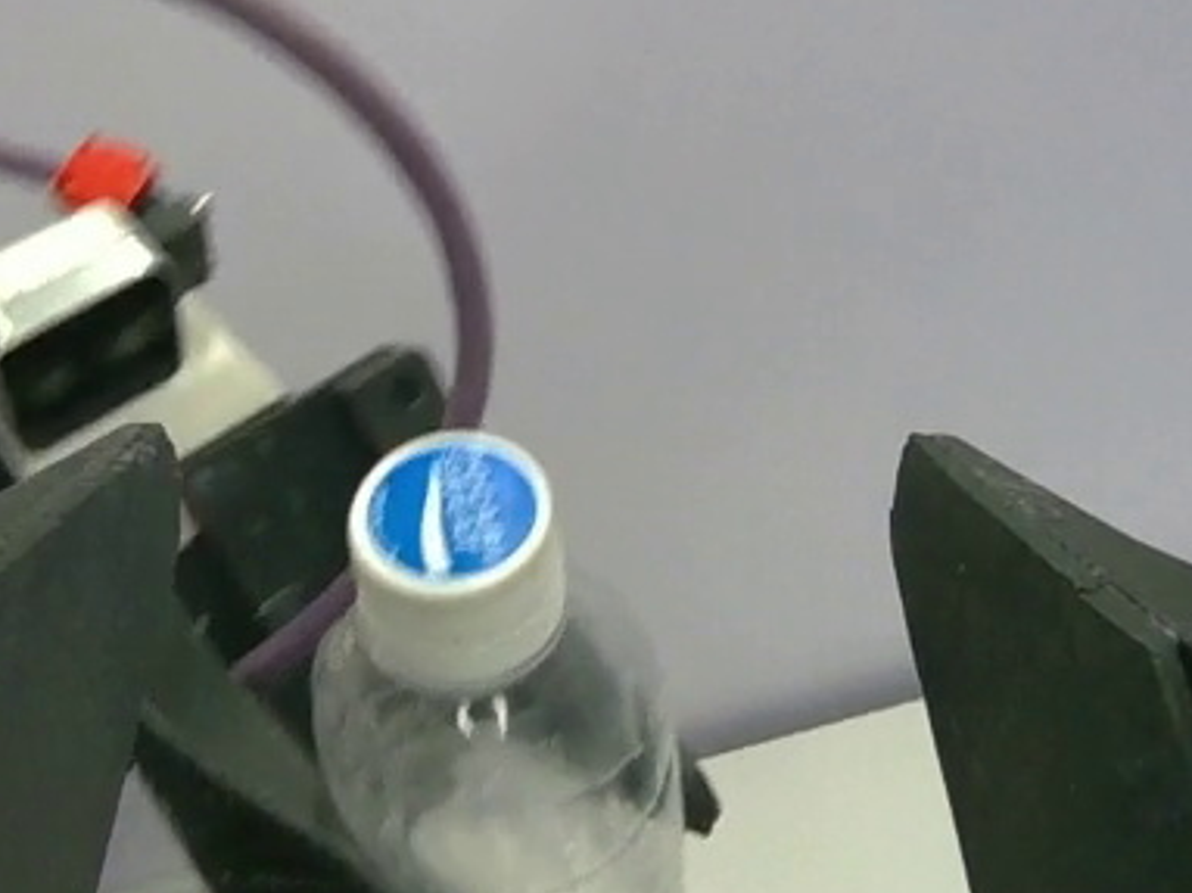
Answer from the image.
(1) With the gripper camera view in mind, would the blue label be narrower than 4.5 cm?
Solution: Yes.
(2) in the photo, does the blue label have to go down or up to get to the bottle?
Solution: Down.
